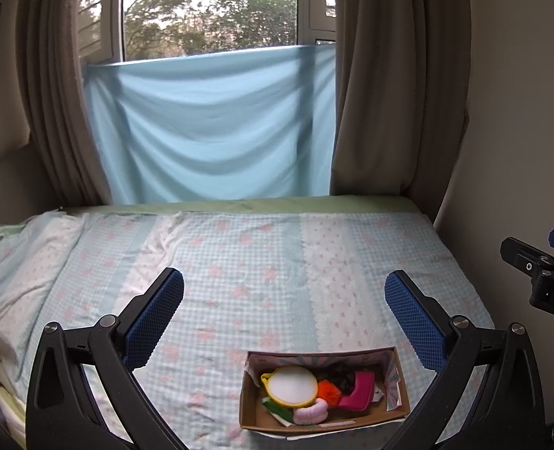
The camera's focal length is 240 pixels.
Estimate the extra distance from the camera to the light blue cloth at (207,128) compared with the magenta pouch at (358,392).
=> The camera's distance to the light blue cloth at (207,128) is greater than its distance to the magenta pouch at (358,392) by 600 millimetres.
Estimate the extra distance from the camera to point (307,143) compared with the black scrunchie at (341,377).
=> The camera's distance to point (307,143) is greater than its distance to the black scrunchie at (341,377) by 658 millimetres.
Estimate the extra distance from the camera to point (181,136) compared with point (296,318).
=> The camera's distance to point (181,136) is greater than its distance to point (296,318) by 409 millimetres.
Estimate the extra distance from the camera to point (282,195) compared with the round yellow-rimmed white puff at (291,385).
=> The camera's distance to point (282,195) is greater than its distance to the round yellow-rimmed white puff at (291,385) by 817 millimetres.
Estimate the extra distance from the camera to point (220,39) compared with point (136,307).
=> The camera's distance to point (220,39) is greater than its distance to point (136,307) by 671 millimetres.
